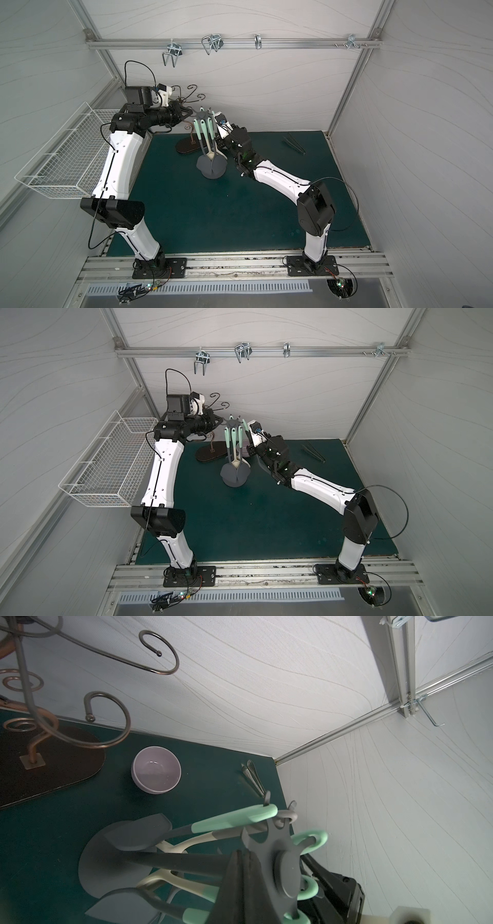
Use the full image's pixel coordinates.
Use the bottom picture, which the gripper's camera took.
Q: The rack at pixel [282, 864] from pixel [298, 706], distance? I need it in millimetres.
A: Straight line: 523 millimetres.
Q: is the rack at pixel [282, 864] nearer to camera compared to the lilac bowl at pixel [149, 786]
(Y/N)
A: Y
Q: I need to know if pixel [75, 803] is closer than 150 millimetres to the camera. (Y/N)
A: N
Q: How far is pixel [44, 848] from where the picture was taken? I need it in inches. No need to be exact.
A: 12 inches or so.
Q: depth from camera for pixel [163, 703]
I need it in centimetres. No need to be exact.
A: I'd estimate 42 centimetres.
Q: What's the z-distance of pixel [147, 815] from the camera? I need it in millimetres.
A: Depth: 431 millimetres.
